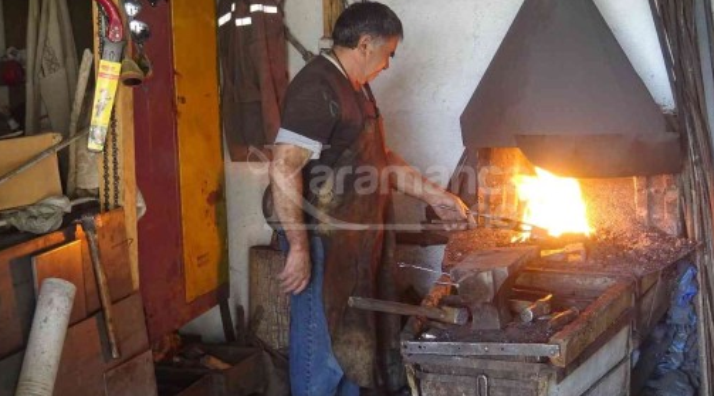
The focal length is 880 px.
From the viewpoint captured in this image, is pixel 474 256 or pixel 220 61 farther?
pixel 220 61

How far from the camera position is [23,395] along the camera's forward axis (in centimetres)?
282

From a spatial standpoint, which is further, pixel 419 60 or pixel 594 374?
pixel 419 60

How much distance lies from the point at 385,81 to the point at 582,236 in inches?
53.2

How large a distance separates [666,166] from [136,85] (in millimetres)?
2323

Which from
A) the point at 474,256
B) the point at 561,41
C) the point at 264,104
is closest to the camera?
the point at 474,256

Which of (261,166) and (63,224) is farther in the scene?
(261,166)

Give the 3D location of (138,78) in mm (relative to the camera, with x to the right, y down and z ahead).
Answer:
(-861, -470, 3493)

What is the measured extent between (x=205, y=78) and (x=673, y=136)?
2.26 metres

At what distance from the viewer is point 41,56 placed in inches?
150

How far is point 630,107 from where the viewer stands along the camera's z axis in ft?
12.2

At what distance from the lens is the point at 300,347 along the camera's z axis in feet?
11.6

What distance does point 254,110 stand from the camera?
4486mm

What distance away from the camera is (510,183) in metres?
4.26

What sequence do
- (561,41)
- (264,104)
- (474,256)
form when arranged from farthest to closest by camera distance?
(264,104) → (561,41) → (474,256)

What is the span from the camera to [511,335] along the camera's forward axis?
2827 mm

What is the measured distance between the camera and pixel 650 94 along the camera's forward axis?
12.9 feet

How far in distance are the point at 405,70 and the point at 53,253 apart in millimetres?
2132

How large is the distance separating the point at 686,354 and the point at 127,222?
2.69m

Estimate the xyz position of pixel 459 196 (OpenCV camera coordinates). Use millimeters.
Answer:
(508, -7, 4352)

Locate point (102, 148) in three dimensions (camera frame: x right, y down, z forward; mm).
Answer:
(-969, -190, 3391)

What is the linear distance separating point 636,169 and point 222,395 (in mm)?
2212
